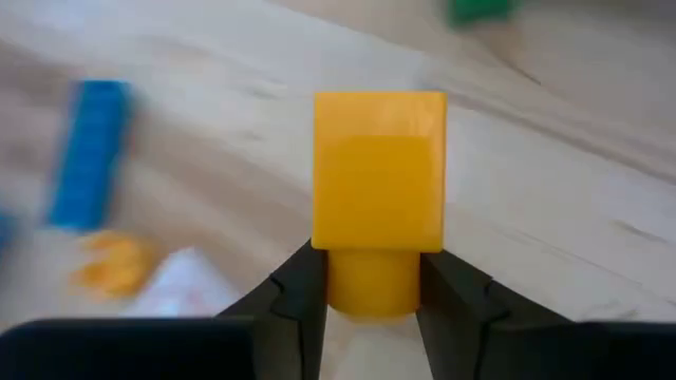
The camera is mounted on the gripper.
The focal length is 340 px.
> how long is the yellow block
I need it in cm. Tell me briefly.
It comes to about 5.6 centimetres.
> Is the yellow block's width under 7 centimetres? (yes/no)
yes
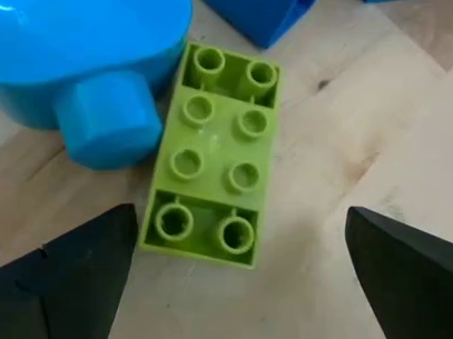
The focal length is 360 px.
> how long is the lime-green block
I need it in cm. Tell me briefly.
It comes to about 6.1 centimetres.
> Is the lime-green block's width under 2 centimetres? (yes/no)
no
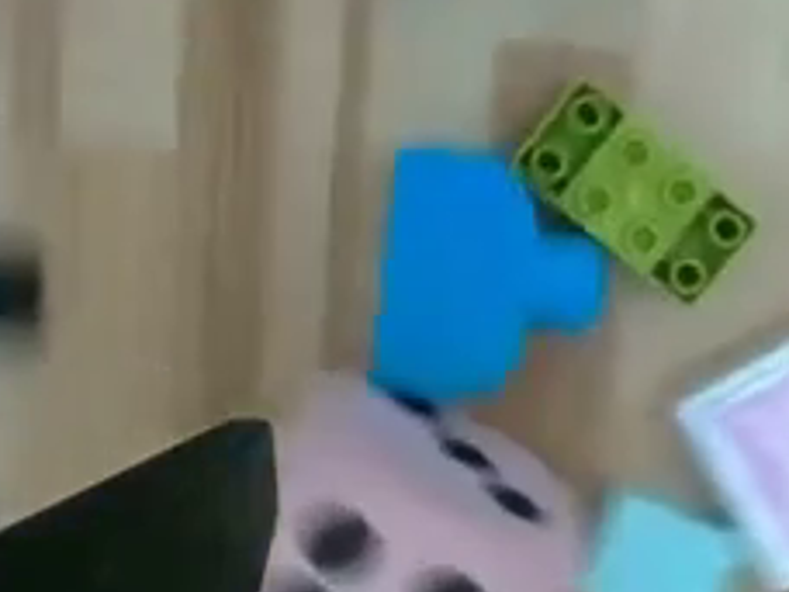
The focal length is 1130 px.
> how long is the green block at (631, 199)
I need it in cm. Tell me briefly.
It comes to about 6.3 centimetres.
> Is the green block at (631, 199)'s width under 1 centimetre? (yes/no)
no
